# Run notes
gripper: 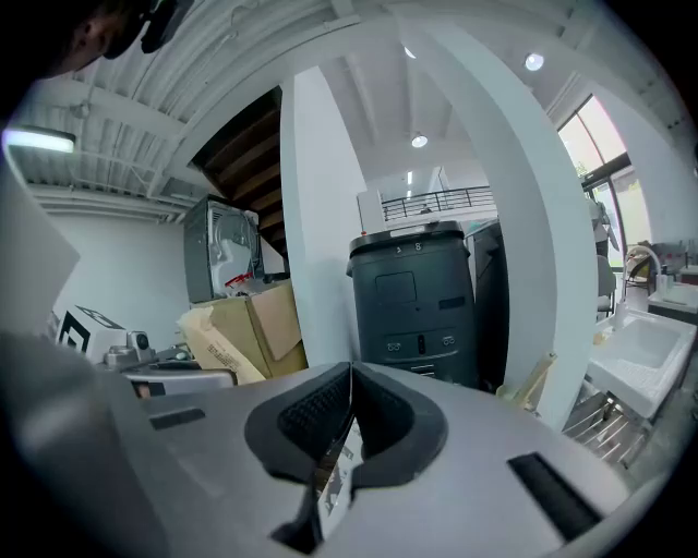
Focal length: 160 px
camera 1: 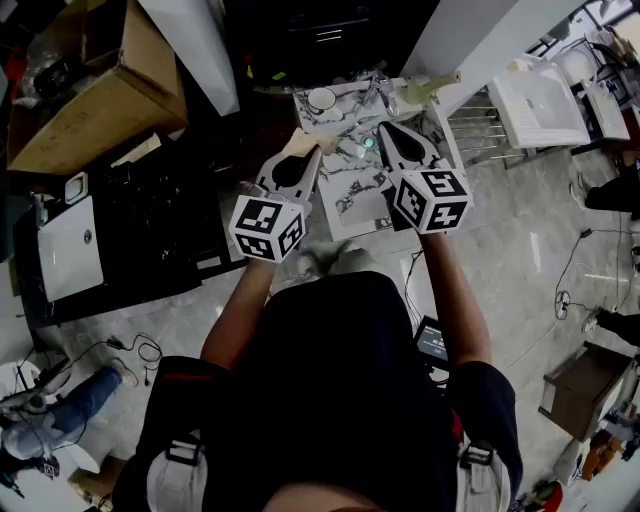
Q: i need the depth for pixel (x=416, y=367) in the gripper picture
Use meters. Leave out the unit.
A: 0.64
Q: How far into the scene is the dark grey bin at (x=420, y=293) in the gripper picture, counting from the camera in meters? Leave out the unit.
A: 0.63
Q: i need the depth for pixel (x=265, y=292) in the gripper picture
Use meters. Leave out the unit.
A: 0.57
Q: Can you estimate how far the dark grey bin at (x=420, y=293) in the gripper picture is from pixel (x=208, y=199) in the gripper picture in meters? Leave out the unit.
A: 1.59
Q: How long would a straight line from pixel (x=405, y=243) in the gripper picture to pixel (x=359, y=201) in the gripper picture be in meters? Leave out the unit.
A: 1.51
